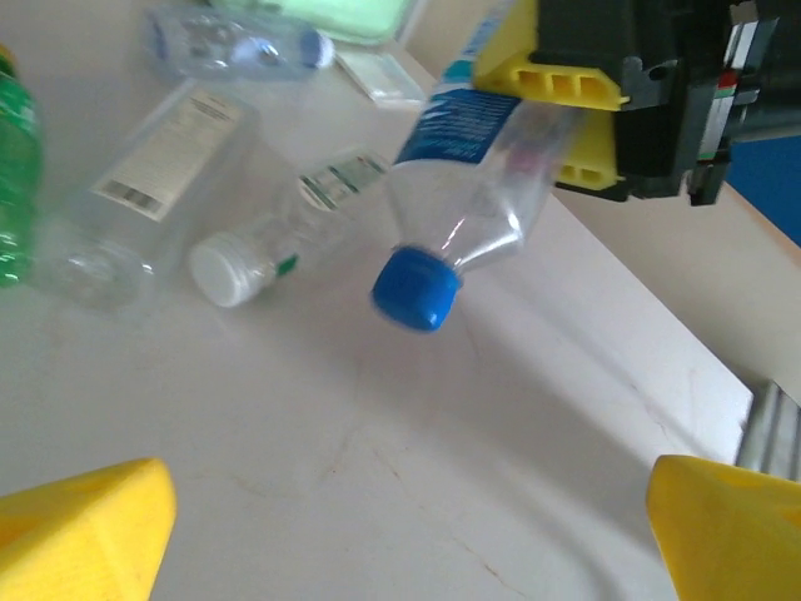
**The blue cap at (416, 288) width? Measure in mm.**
29 millimetres

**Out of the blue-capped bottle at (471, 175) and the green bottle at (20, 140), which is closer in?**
The blue-capped bottle

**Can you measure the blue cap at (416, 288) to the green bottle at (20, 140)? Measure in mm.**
216 millimetres

